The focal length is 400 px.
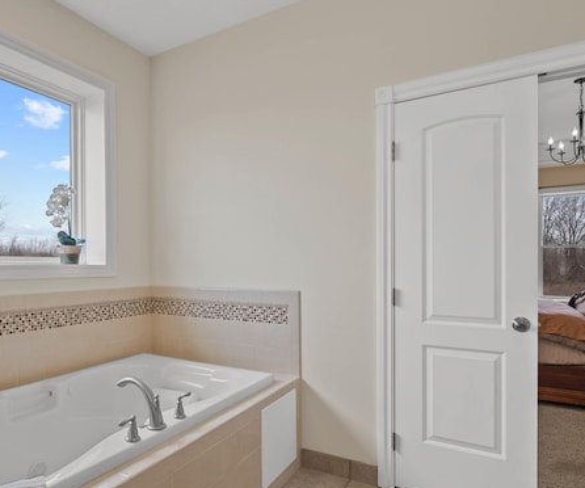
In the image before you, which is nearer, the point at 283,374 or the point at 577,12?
the point at 577,12

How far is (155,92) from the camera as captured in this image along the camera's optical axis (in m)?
2.85

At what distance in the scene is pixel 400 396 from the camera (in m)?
2.09

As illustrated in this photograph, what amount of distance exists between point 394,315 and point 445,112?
1018 millimetres

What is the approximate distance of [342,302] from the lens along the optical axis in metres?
2.22

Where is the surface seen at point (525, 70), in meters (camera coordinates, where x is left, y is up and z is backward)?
(-1.00, 0.75, -1.93)

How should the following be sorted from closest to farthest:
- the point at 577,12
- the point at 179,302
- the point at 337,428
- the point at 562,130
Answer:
the point at 577,12 → the point at 337,428 → the point at 179,302 → the point at 562,130

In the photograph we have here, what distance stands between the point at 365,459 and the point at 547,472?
3.34 feet

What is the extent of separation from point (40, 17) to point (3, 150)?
0.74 meters

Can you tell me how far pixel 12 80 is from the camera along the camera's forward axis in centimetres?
218

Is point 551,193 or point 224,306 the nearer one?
point 224,306

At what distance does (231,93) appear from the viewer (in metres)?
2.56

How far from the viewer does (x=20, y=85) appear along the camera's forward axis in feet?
7.33

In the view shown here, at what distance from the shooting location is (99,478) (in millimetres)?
1148

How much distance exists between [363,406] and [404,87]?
1649 millimetres

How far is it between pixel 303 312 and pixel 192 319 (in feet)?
2.67

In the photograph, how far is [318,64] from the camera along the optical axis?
2.33m

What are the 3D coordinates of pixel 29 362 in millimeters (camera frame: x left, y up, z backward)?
(1382, -624, -1938)

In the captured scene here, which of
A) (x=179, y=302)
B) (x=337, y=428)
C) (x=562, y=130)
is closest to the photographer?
(x=337, y=428)

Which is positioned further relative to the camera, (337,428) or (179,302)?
(179,302)

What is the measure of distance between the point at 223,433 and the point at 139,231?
1.63 m

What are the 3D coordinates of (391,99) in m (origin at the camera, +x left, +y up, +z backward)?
(-0.49, 0.72, -2.15)

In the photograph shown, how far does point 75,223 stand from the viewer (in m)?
2.53
